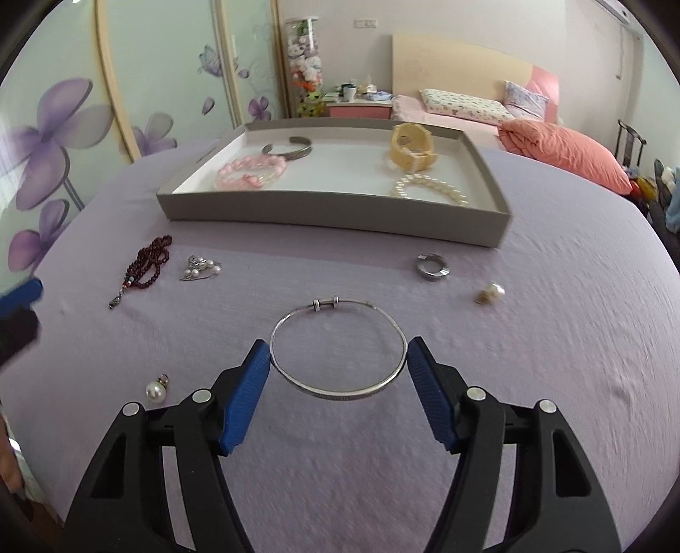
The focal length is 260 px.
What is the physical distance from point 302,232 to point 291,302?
2.64 inches

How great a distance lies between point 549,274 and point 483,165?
5.09 inches

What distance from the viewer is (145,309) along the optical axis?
0.164 m

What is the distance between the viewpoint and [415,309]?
156mm

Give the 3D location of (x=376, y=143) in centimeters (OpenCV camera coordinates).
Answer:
(5.0, -17.6, 31.6)

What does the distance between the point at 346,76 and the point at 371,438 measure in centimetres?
229.1

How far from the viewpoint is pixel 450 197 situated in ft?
0.755

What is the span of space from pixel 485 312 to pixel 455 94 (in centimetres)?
203.6

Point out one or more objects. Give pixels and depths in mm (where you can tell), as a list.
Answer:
- dark red bead string [147, 266]
- silver bangle [338, 349]
- loose pearl drop [155, 389]: 117 mm
- small pearl brooch [200, 268]: 184 mm
- grey tray [332, 211]: 192 mm
- metal ring [432, 266]

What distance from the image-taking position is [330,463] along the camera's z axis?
0.102 meters

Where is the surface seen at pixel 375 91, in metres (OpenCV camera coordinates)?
(0.278, -1.397, 1.617)

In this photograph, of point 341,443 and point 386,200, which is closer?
point 341,443

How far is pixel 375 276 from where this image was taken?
175 mm

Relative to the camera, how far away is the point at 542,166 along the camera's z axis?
0.309 meters

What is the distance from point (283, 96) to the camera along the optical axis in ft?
5.841

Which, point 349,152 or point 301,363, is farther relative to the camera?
point 349,152

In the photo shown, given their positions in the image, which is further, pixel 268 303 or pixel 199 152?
pixel 199 152

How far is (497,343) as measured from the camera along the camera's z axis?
0.445ft
